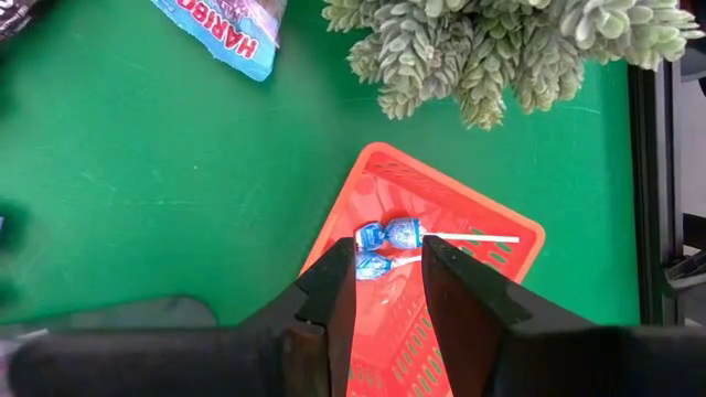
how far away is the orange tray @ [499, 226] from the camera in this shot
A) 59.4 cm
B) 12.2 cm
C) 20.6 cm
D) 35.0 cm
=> C) 20.6 cm
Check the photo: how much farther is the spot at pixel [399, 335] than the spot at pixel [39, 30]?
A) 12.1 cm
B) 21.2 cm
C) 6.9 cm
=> C) 6.9 cm
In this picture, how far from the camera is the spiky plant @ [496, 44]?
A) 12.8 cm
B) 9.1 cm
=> A) 12.8 cm
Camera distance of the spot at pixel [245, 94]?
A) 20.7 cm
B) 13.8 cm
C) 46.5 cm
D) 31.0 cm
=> A) 20.7 cm
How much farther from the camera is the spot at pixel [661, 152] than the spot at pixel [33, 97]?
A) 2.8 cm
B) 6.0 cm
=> B) 6.0 cm
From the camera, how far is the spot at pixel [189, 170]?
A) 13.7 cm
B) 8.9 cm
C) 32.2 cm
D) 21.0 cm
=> D) 21.0 cm
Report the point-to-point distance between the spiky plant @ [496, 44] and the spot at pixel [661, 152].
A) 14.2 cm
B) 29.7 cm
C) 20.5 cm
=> C) 20.5 cm
